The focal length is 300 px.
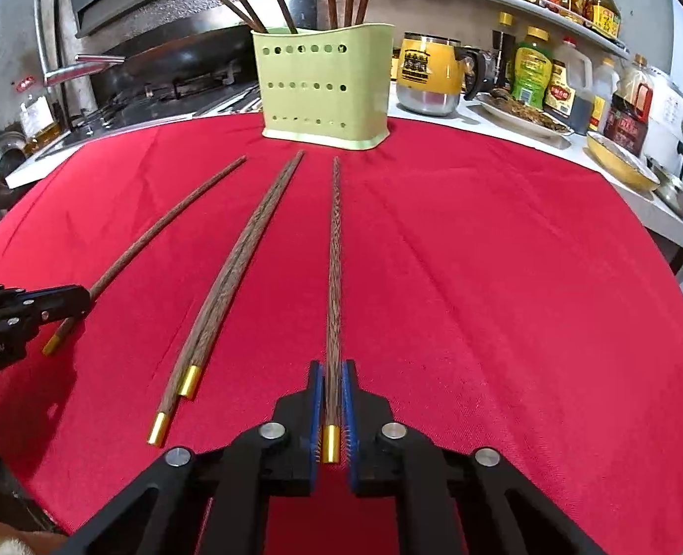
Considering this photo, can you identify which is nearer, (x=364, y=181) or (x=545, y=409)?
(x=545, y=409)

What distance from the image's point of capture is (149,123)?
1.455 feet

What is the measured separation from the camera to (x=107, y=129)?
47.9 centimetres

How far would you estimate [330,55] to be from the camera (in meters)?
0.230

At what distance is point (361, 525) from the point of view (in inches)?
3.39

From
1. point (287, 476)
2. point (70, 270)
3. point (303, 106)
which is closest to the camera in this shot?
point (287, 476)

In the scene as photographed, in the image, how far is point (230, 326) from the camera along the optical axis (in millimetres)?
148

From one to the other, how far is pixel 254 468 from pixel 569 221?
0.306 m

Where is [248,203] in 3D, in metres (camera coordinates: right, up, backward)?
(-0.072, 0.059, -0.225)

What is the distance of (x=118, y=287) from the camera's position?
0.166 m

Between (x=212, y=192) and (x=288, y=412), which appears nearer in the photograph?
(x=288, y=412)

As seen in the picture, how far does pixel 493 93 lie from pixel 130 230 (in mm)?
648

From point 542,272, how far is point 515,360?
81mm

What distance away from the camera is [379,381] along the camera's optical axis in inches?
5.09

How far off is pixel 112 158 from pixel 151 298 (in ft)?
1.169

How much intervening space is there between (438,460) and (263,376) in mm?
91

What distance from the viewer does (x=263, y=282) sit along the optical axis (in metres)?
0.169

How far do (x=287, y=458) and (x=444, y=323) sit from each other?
0.111 m

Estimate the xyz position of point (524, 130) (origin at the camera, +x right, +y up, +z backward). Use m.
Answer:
(0.310, 0.252, -0.402)

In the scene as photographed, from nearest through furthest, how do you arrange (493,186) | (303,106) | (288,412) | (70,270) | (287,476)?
(287,476), (288,412), (70,270), (493,186), (303,106)

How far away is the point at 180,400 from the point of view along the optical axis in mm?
118

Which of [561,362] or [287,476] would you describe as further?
[561,362]

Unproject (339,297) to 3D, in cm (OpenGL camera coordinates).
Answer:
(-0.1, -1.0, -16.2)
